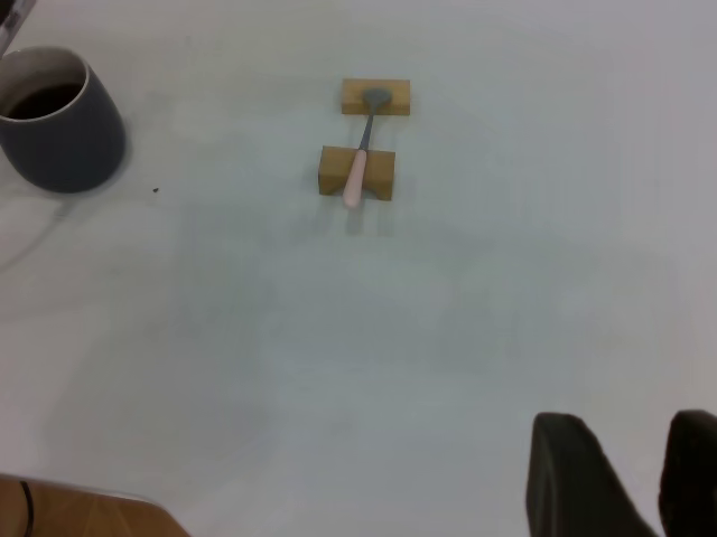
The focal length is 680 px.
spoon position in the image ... (x=359, y=169)
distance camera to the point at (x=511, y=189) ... 569mm.
